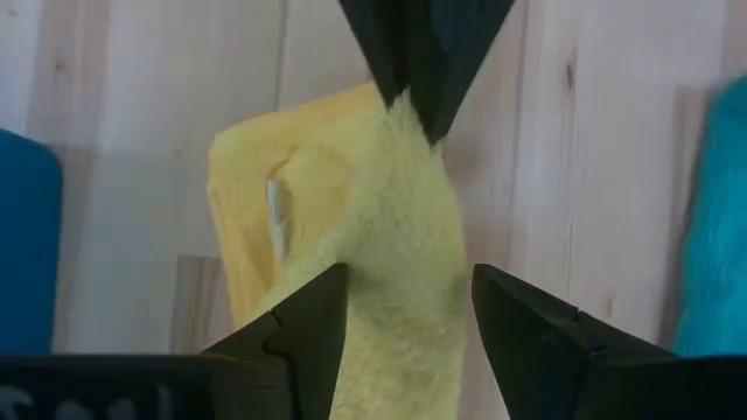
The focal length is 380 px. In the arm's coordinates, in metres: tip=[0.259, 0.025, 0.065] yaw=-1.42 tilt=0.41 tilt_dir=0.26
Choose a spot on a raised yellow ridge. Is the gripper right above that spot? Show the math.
Raised yellow ridge: pixel (402, 222)
Where the gripper would land: (411, 276)
Gap right in the picture ≈ -0.003 m
Gap up in the picture ≈ 0.016 m
Picture right, in the arm's axes = (cos(yaw), sin(yaw)) = (cos(-1.42), sin(-1.42)) = (0.150, -0.989)
Picture up, in the arm's axes = (-sin(yaw), cos(yaw)) = (0.989, 0.150)
Move = gap right · picture right + gap up · picture up = -0.003 · (0.150, -0.989) + 0.016 · (0.989, 0.150) = (0.015, 0.005) m
New position = tip + move = (0.259, 0.025) + (0.015, 0.005) = (0.274, 0.030) m
Length of the move = √(0.015² + 0.005²) = 0.016 m
Lined up (within 0.02 m)? 0.016 < 0.02, so yes
